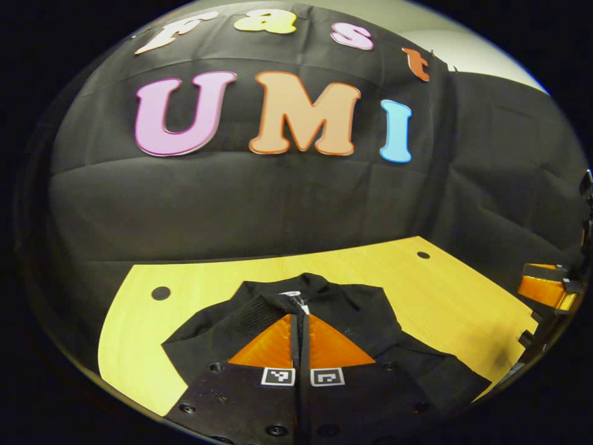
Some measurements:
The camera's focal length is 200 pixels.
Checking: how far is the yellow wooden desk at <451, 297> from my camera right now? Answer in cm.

37.5 cm

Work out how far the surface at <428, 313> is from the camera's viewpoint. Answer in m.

0.331 m

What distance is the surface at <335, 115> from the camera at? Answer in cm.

49.2 cm

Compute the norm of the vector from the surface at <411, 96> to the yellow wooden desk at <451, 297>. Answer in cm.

83.9 cm

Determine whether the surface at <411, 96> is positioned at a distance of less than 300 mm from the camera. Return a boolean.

False

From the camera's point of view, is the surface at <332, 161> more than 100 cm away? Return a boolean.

False

